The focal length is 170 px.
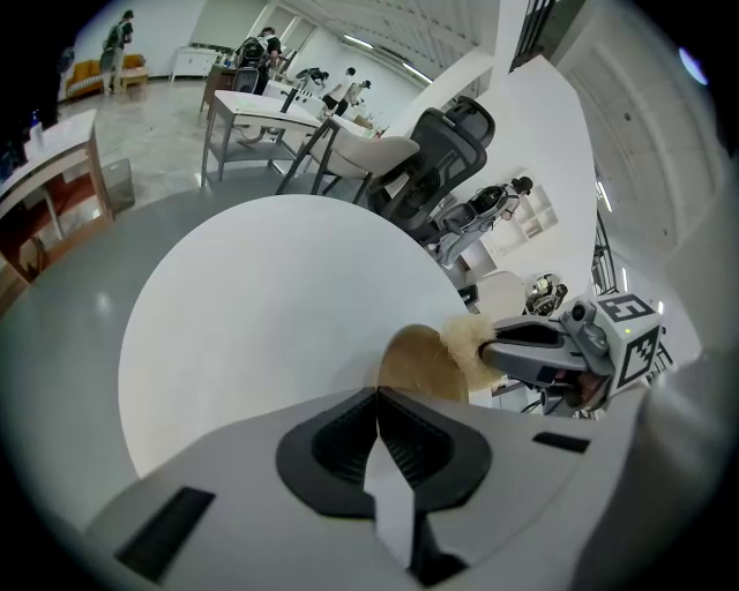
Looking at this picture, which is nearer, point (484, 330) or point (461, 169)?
point (484, 330)

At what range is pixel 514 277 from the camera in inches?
29.05

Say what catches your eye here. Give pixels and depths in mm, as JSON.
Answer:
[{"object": "bowl", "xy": [419, 368], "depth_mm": 155}]

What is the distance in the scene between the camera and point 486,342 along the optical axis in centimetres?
14.9

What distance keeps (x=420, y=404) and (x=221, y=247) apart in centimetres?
19.3

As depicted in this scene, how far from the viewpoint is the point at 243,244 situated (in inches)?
5.42

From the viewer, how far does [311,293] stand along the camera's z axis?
0.539 ft

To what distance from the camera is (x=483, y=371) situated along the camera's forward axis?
15.6 centimetres

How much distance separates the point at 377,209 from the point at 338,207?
883 millimetres

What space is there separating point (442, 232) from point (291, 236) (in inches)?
44.08

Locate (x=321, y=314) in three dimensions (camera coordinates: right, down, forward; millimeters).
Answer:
(-48, 15, 162)

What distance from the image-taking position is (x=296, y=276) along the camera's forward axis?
0.161 meters

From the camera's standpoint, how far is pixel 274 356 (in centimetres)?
12.1

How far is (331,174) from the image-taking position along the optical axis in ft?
2.747

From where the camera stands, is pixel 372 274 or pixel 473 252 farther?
pixel 473 252

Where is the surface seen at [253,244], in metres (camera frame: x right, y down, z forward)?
(-0.114, -0.053, 0.144)

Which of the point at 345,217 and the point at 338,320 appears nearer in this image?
the point at 338,320

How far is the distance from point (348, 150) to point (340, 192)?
960 mm
